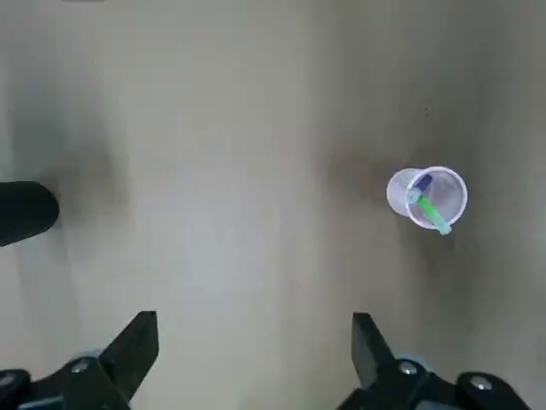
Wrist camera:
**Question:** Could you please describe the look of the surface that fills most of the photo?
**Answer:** It is a plain, smooth, greyish surface with soft shadows and blurry, slightly shiny reflections.

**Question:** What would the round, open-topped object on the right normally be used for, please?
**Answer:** Holding drinks or small items

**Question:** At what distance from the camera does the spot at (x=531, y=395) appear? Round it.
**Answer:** 63 cm

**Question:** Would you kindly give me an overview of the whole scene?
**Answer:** The camera looks down on a mostly empty, pale grey surface. A whitish cup on the right holds what look like a green and a dark blue or purple pen, and a dark, rounded object comes in from the left edge. Two black gripper fingers are visible along the bottom.

